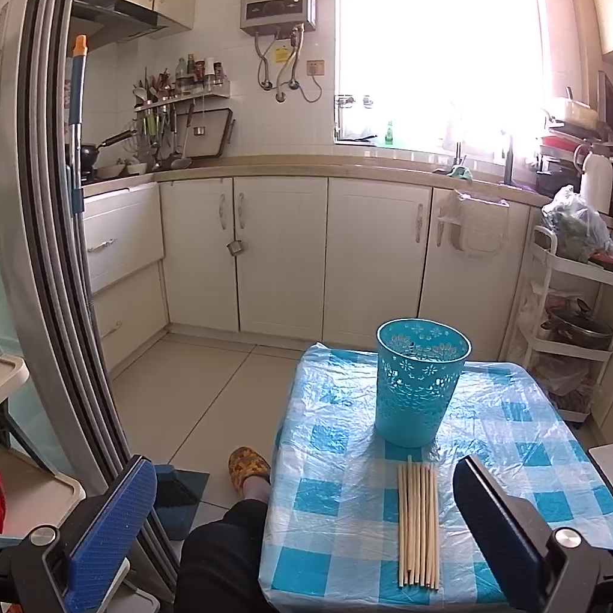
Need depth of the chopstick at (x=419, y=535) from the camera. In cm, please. The chopstick at (x=419, y=535) is at a depth of 38.0 centimeters.
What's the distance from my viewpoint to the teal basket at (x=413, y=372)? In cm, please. The teal basket at (x=413, y=372) appears at a camera distance of 44.9 centimeters.
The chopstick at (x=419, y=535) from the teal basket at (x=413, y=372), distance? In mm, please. The distance separating the chopstick at (x=419, y=535) and the teal basket at (x=413, y=372) is roughly 201 millimeters.
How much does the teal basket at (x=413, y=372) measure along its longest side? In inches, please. The span of the teal basket at (x=413, y=372) along its longest direction is 7.4 inches.
